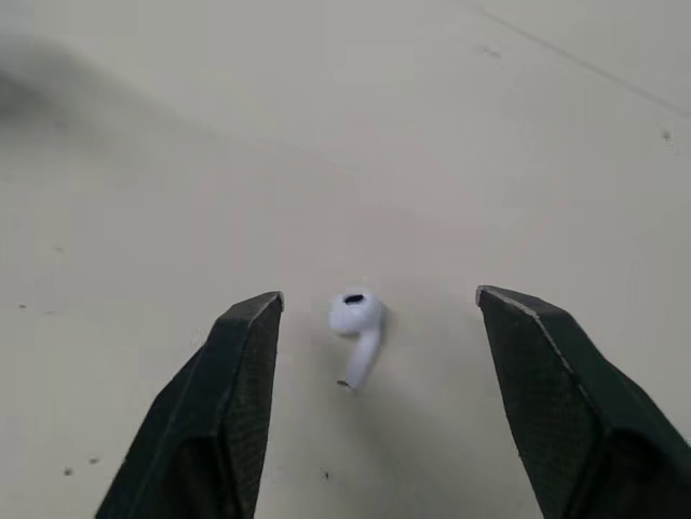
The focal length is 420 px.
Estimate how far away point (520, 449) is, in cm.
8.1
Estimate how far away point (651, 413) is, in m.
0.059
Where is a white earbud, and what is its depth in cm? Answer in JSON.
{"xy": [356, 313], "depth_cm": 12.7}
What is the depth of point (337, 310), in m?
0.129
